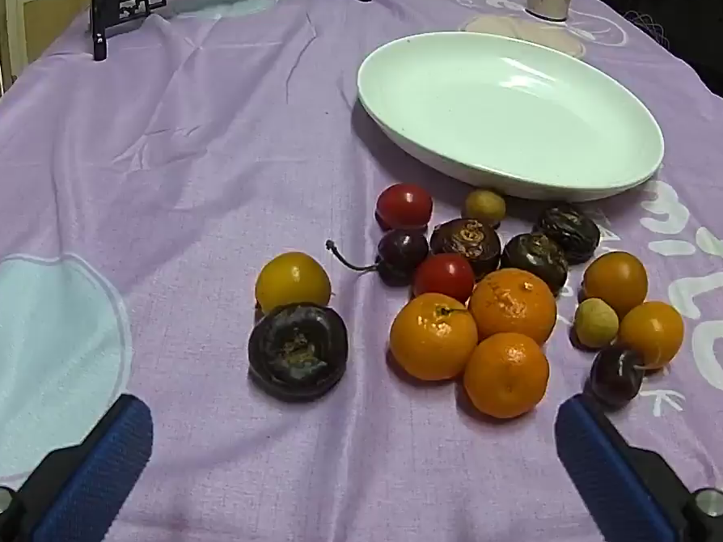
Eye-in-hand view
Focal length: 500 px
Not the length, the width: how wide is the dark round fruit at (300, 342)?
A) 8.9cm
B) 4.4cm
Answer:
B
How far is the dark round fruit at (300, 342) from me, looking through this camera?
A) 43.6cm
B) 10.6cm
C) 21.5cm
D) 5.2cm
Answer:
C
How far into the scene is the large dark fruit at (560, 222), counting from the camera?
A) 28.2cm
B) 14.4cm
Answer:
A
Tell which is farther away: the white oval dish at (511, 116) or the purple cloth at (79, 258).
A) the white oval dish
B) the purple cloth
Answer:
A
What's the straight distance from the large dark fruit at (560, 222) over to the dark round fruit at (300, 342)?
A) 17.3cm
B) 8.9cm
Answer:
A
